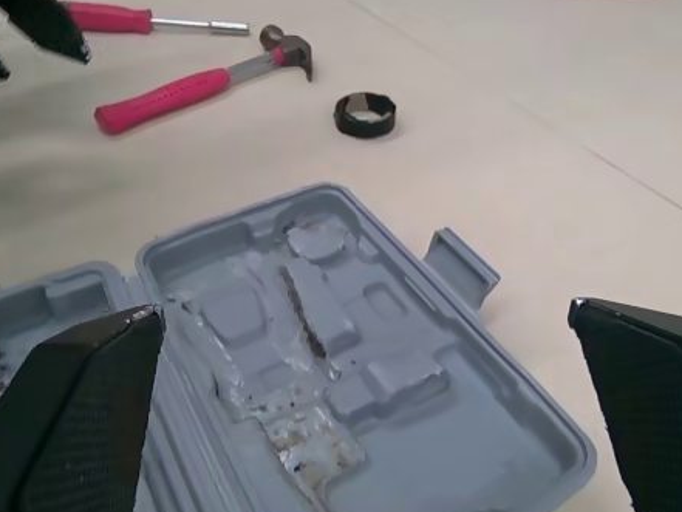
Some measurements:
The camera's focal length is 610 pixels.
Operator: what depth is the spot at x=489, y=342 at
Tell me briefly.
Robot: Roughly 10.3 in from the viewpoint.
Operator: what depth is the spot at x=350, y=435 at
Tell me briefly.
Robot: Roughly 9.4 in from the viewpoint.
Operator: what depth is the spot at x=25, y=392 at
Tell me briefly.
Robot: Roughly 2.6 in from the viewpoint.
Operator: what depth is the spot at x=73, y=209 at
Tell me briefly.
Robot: Roughly 13.8 in from the viewpoint.
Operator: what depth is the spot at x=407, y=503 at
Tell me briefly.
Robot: Roughly 8.7 in from the viewpoint.
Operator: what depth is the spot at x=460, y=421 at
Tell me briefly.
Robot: Roughly 9.6 in from the viewpoint.
